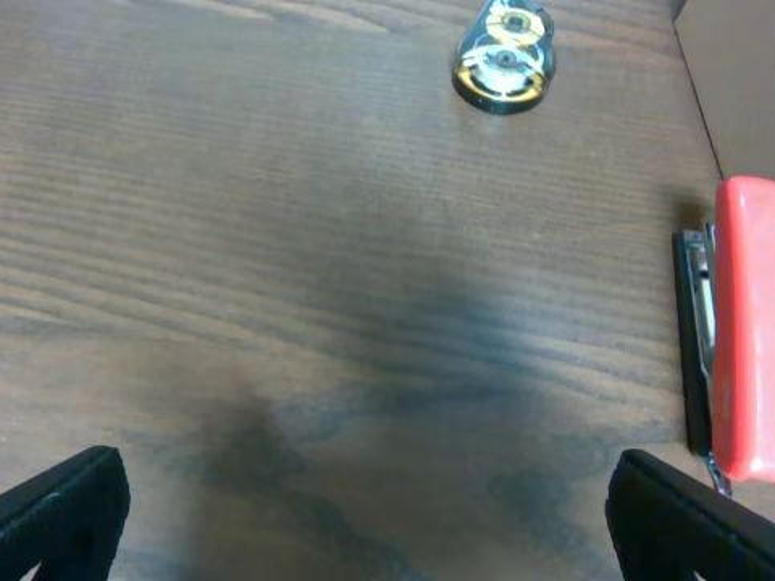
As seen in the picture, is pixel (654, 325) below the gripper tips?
No.

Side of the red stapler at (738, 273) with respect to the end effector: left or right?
right

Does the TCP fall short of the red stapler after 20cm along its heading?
No.

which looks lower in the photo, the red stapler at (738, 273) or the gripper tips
The gripper tips.

